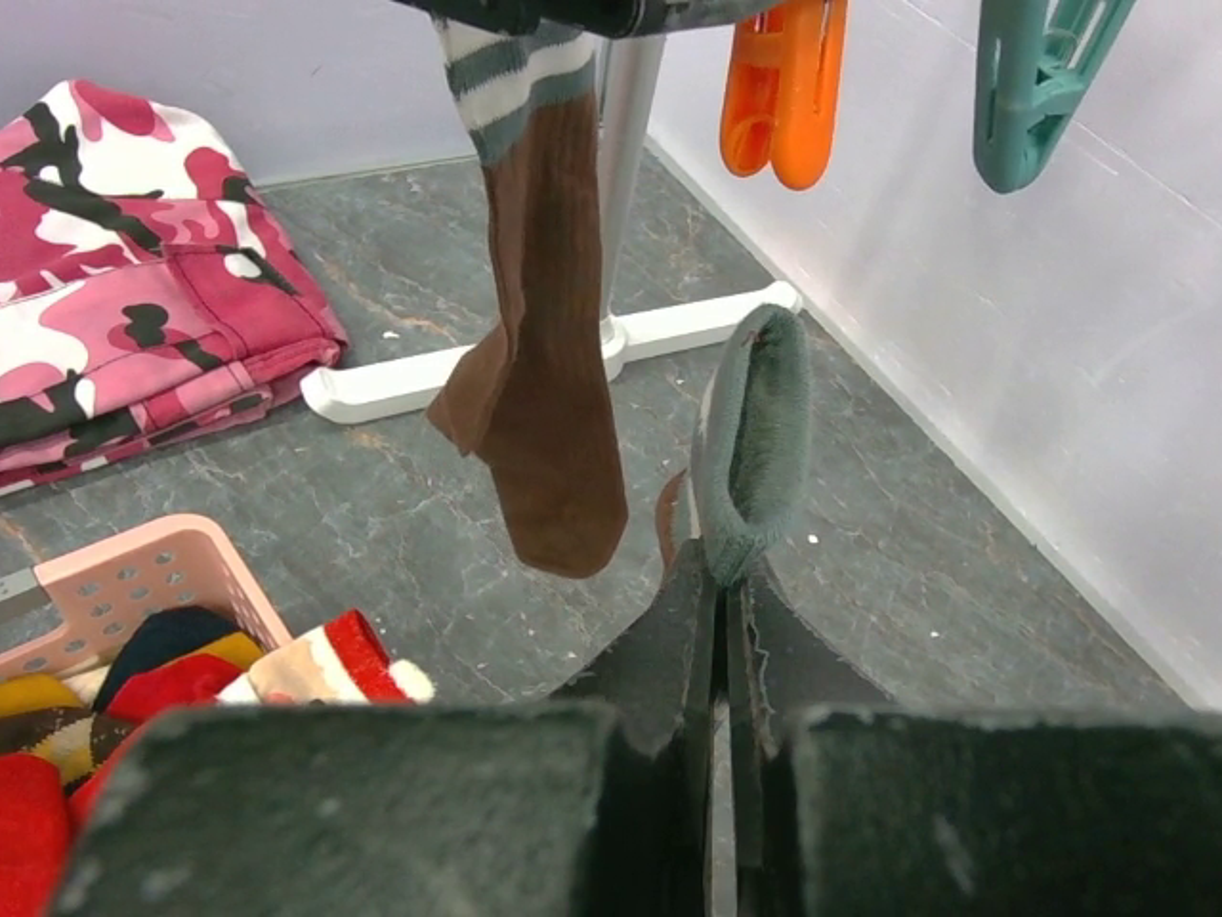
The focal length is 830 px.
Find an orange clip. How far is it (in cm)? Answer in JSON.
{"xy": [779, 113], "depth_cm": 16.2}
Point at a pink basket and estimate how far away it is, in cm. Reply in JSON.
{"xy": [167, 564], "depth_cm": 36.8}
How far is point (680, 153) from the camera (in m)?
0.811
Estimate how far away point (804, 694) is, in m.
0.080
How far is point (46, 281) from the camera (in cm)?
48.6
